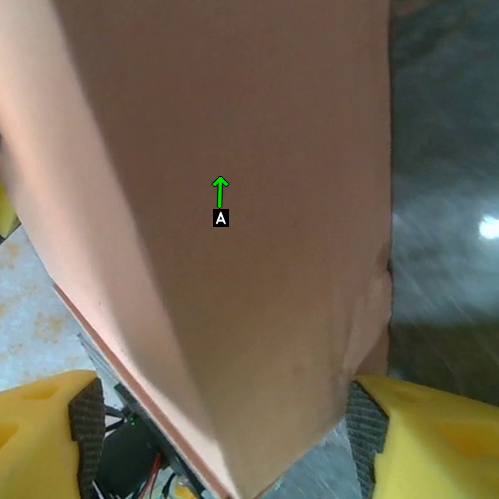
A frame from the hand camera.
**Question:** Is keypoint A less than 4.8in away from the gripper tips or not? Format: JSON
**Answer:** {"result": true}

